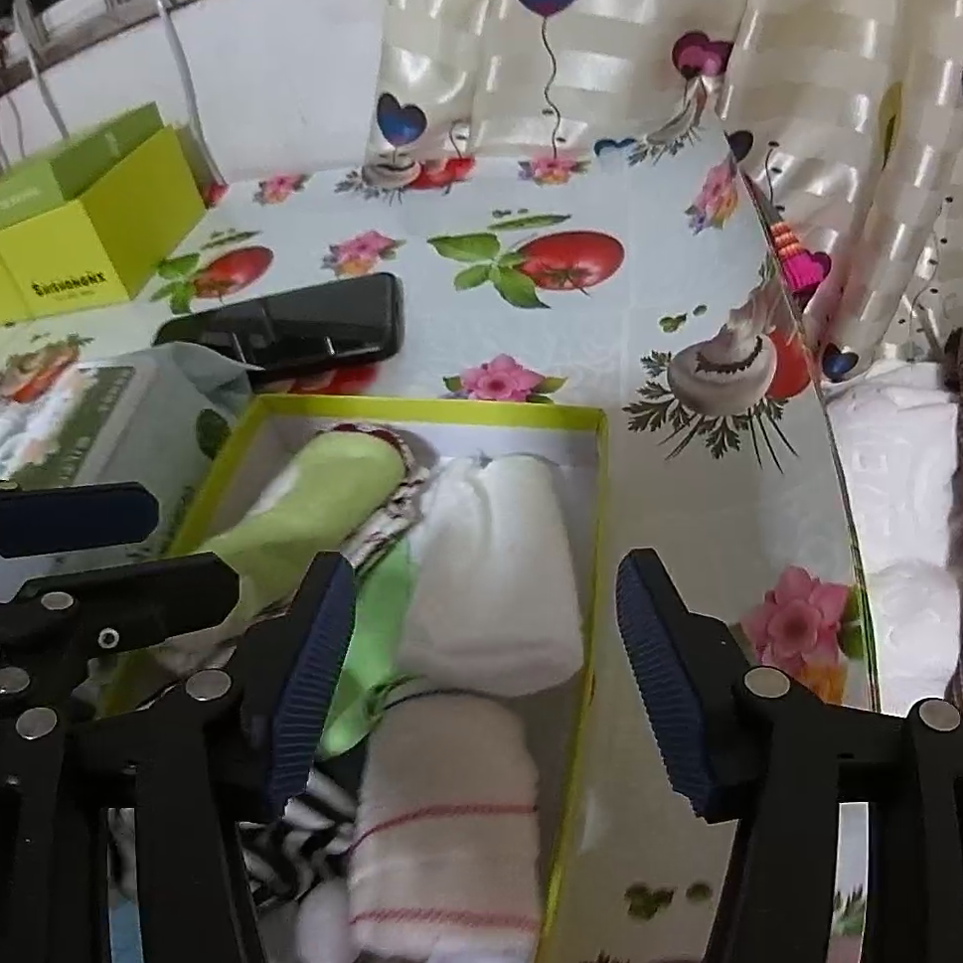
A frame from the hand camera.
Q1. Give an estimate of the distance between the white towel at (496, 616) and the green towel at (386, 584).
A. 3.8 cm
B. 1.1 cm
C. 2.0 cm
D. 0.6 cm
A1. A.

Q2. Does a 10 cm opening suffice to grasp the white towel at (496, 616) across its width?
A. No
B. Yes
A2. B.

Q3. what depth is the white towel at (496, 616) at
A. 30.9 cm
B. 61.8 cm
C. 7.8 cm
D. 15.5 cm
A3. D.

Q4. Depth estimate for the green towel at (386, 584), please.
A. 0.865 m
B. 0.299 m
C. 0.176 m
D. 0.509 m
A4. C.

